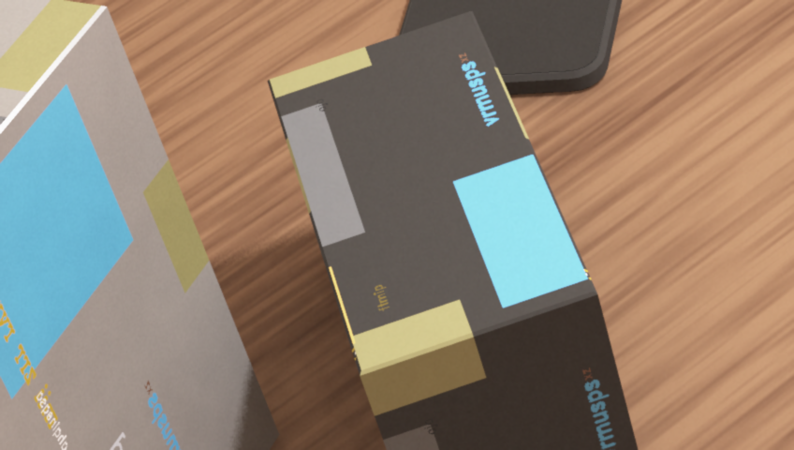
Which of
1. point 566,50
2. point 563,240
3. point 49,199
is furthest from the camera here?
point 566,50

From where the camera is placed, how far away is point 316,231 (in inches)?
25.36

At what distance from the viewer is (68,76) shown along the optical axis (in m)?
0.580

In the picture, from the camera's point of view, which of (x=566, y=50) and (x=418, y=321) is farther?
(x=566, y=50)

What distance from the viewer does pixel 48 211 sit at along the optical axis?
0.581 m

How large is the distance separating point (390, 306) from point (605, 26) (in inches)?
7.70

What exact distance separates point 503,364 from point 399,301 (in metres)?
0.031

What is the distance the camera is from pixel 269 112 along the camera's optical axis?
2.628 feet

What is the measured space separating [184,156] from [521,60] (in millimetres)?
115

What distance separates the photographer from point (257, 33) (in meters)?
0.835

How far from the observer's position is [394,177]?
65.2 centimetres

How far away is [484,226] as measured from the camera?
0.630 m

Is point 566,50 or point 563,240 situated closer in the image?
point 563,240

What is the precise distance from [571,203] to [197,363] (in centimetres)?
14.3

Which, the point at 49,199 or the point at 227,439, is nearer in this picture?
the point at 49,199

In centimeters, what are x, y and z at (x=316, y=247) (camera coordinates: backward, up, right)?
(-74.7, -0.7, -2.5)

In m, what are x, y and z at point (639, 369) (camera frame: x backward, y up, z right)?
(-0.676, -0.040, 0.067)

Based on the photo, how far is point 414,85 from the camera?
67.9cm

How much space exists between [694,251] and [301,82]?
12.4 centimetres

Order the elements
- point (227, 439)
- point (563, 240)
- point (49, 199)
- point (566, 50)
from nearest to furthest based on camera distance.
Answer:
point (49, 199), point (563, 240), point (227, 439), point (566, 50)

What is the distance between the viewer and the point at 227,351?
25.98 inches

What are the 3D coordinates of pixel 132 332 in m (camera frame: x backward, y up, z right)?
(-0.619, -0.027, -0.068)

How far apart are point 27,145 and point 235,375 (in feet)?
0.393
